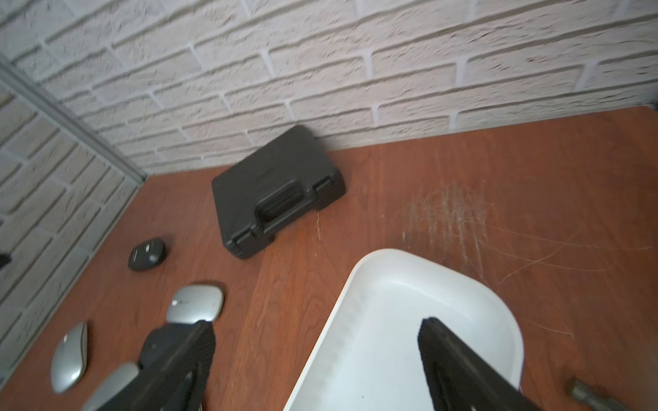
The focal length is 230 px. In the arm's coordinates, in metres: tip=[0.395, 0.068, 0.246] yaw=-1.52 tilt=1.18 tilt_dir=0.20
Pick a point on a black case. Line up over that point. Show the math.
Black case: pixel (286, 180)
Where the gripper would land: (385, 381)
Gap right in the picture ≈ -0.118 m
Gap up in the picture ≈ 0.269 m
Picture right, in the arm's axes = (cos(yaw), sin(yaw)) = (cos(-1.52), sin(-1.52)) = (0.051, -0.999)
Picture up, in the arm's axes = (-sin(yaw), cos(yaw)) = (0.999, 0.051)
Move = gap right × picture right + gap up × picture up = -0.118 × (0.051, -0.999) + 0.269 × (0.999, 0.051) = (0.263, 0.132) m
Target = tip + move = (0.395, 0.068) + (0.263, 0.132) = (0.658, 0.200) m
Length of the move = √(0.263² + 0.132²) = 0.294 m
Lined up before the move (within 0.02 m)? 0.294 ≥ 0.02, so no
